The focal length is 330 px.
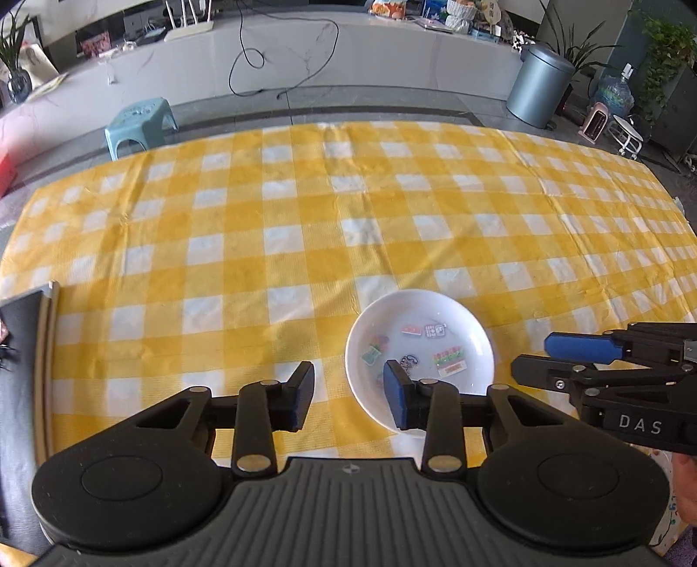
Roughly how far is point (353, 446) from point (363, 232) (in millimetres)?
161

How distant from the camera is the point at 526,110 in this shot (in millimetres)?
1226

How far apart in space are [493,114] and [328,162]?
1.361 m

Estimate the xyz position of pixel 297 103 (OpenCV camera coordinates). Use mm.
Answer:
(-200, -720, 1089)

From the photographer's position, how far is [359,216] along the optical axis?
266 millimetres

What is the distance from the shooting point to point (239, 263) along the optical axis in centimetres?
23.2

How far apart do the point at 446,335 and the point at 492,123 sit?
1373 millimetres

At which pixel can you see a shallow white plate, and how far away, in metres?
[420,322], 0.216 metres

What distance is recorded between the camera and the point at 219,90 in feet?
3.465

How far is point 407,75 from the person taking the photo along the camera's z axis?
1190 millimetres

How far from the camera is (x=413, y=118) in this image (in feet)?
3.639

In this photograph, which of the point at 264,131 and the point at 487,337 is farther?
the point at 264,131

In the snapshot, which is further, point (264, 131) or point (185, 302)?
point (264, 131)

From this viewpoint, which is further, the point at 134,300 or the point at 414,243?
the point at 414,243

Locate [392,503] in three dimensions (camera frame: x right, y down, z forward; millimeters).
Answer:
(8, 38, 49)

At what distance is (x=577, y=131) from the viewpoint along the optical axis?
1365mm

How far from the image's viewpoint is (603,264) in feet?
0.914

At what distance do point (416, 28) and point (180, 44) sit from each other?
948mm
